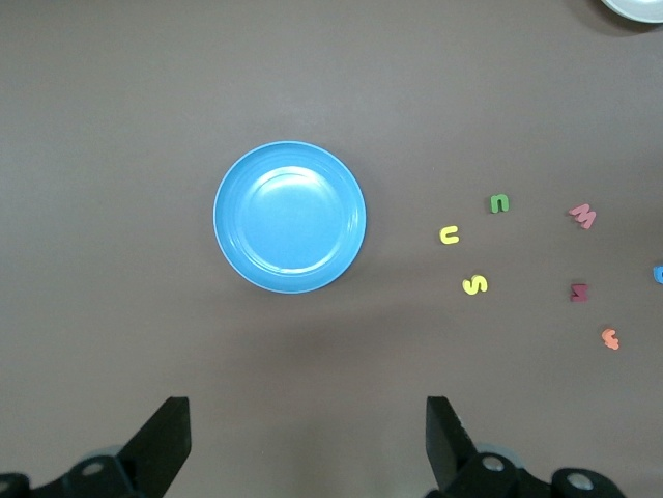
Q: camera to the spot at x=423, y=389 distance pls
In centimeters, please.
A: About 58.7 centimeters
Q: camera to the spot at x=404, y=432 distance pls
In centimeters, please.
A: About 59.7 centimeters
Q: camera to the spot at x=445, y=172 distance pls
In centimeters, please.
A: About 54.0 centimeters
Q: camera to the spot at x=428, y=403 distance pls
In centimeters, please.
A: About 14.6 centimeters
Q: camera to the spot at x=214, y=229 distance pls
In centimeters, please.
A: About 52.1 centimeters
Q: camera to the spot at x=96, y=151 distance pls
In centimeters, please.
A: About 52.5 centimeters
